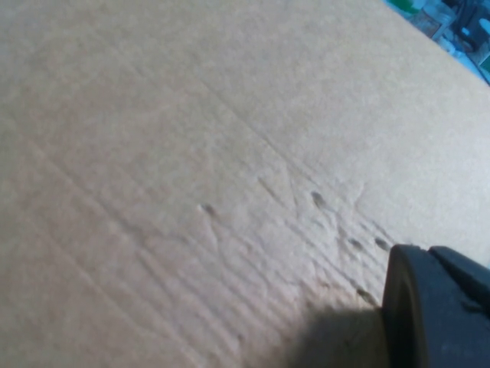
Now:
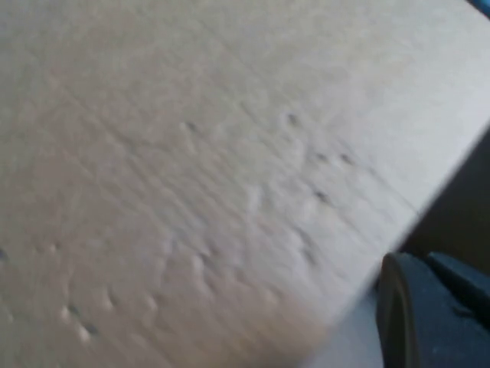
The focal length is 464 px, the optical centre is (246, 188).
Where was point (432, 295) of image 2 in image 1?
on the gripper
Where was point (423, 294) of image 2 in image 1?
on the gripper
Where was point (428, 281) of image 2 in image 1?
on the gripper
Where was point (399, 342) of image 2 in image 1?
on the gripper
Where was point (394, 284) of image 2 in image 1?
on the gripper
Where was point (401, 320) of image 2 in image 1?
on the gripper
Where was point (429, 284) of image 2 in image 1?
on the gripper
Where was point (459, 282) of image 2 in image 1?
on the gripper
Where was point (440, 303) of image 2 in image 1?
on the gripper
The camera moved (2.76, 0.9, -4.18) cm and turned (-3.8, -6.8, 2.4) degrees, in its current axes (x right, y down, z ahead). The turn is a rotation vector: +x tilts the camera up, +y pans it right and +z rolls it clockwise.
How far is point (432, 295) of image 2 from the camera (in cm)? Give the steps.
Same point in image 1: it moves with the camera, so can't triangulate
Depth ≈ 9.4 cm
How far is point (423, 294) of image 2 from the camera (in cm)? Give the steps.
Same point in image 1: it moves with the camera, so can't triangulate
Depth ≈ 9.4 cm
